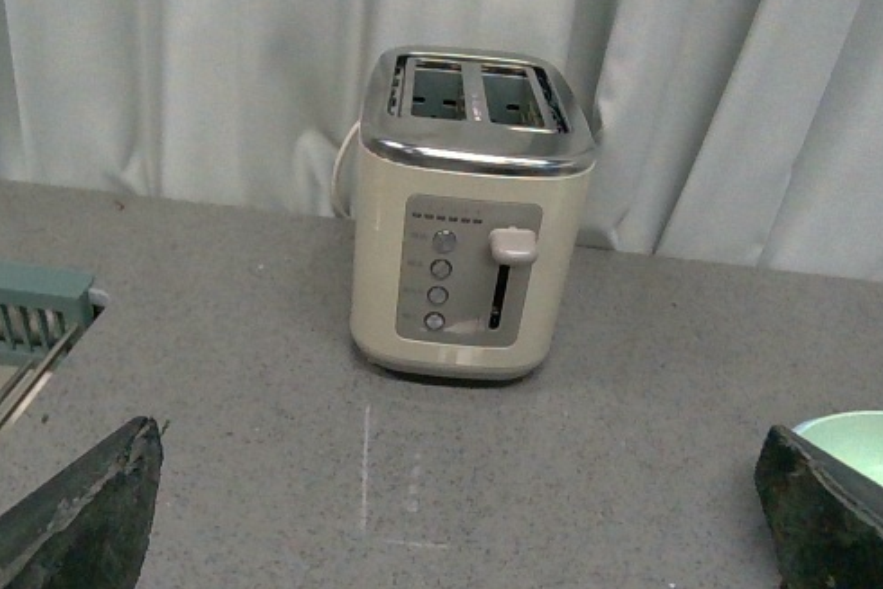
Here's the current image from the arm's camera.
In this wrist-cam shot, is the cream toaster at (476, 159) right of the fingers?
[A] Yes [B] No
A
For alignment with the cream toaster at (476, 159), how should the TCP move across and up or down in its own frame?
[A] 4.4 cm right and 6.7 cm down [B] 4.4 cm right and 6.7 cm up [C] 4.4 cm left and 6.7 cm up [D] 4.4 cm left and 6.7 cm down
A
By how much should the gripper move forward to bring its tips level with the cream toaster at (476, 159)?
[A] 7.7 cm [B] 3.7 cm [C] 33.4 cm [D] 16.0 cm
C
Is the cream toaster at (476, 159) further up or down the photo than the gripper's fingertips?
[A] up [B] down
A
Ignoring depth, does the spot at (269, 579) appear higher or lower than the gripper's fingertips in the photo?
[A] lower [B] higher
A
